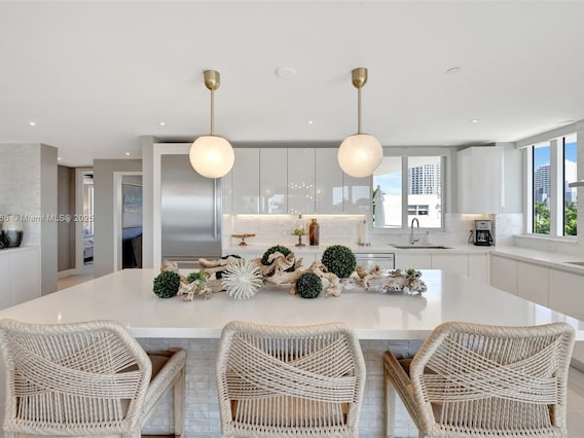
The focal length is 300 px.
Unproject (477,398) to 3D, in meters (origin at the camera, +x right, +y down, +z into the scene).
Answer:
(0.63, 0.60, 1.03)

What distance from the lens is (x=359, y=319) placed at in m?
1.28

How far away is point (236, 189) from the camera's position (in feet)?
13.4

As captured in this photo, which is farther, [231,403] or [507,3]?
[507,3]

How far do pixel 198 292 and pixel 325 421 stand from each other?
85 centimetres

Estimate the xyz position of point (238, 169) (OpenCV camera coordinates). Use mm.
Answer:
(-727, -670, 4083)

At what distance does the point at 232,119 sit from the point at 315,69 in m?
1.37

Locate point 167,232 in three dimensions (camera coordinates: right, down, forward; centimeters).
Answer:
(-154, 17, 374)

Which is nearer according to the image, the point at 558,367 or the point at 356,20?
the point at 558,367

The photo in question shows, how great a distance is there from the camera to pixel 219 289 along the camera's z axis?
1693 millimetres

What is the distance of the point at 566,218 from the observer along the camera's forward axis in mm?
3504

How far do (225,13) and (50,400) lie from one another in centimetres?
174

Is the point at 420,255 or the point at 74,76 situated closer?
the point at 74,76

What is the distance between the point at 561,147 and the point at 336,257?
3527 millimetres

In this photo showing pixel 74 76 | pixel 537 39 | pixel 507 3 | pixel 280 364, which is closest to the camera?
pixel 280 364

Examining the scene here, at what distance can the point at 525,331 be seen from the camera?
948 millimetres

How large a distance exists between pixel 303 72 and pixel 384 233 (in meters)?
3.04

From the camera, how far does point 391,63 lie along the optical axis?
6.26 ft

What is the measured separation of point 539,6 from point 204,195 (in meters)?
3.34

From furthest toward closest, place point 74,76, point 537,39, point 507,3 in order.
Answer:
point 74,76, point 537,39, point 507,3

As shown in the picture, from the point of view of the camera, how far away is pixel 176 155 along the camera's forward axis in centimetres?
374

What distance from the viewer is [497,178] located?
13.1ft

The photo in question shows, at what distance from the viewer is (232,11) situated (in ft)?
4.69
